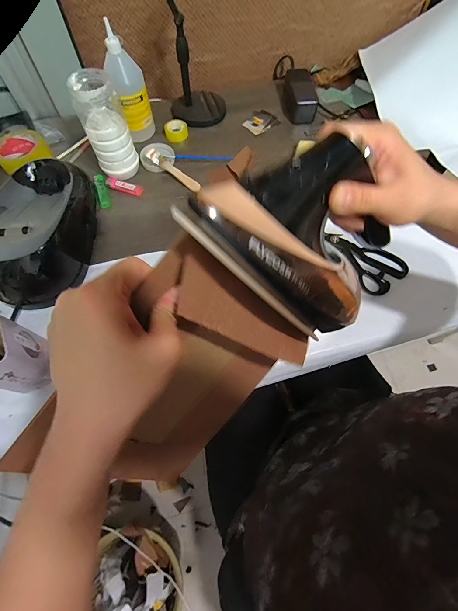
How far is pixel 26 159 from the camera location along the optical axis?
58.6cm

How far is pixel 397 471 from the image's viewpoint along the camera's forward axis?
22.9 cm

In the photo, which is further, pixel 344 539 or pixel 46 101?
pixel 46 101

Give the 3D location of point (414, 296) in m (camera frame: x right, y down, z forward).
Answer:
(0.315, -0.015, 0.492)

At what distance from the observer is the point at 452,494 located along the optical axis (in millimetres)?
192

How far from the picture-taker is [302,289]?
0.214 m

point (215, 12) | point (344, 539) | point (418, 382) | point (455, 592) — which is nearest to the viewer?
point (455, 592)

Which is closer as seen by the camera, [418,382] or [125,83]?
[125,83]

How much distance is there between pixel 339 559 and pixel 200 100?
84.3 cm

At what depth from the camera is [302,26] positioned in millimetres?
680

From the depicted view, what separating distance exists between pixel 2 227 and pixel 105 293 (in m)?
0.405

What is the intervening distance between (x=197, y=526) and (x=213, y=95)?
1.230m

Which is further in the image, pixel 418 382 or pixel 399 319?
pixel 418 382

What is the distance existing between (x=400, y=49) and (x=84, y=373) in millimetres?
957

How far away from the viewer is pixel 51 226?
18.11 inches

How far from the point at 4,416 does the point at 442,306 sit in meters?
0.692

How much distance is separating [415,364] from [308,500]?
3.758 feet

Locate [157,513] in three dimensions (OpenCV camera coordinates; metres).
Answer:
(-0.227, 0.665, 0.930)

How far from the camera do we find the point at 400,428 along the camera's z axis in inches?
10.31

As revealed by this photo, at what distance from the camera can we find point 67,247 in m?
0.495

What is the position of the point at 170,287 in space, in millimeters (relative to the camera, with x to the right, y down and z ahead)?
(-43, -13, 215)

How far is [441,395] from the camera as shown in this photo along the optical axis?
0.873 ft

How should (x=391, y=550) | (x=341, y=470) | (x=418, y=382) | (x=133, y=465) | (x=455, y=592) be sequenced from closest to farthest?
(x=455, y=592), (x=391, y=550), (x=341, y=470), (x=133, y=465), (x=418, y=382)
